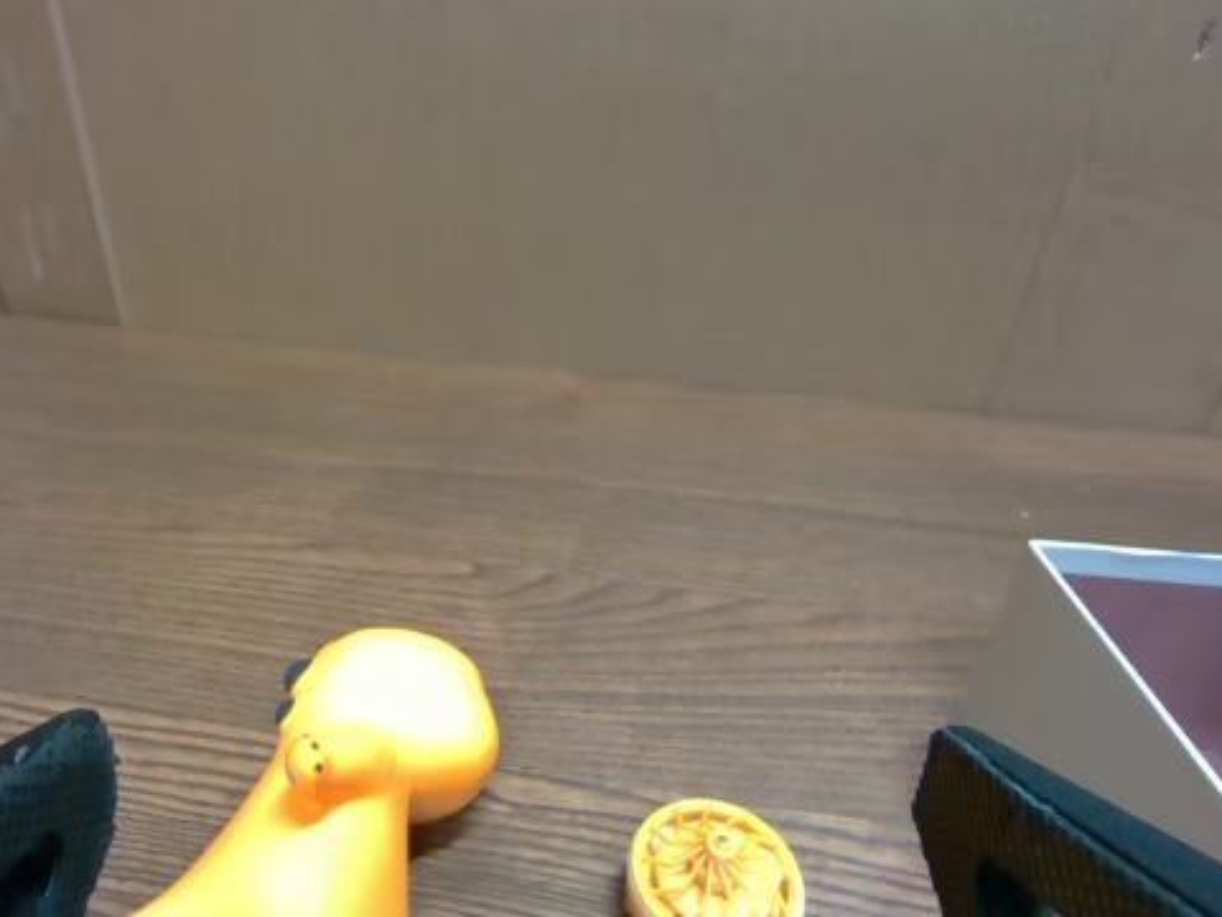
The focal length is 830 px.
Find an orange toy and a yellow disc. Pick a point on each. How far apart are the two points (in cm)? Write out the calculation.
Orange toy: at (385, 750), depth ≈ 23.1 cm
Yellow disc: at (709, 857), depth ≈ 24.8 cm
Difference across the image ≈ 10.2 cm
Depth difference = 24.8 - 23.1 = 1.7 cm
Distance = √(difference across the image² + depth difference²) = √(10.2² + 1.7²) = 10.3 cm
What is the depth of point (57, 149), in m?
0.597
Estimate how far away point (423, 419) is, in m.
0.546
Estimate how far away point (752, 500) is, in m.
0.471
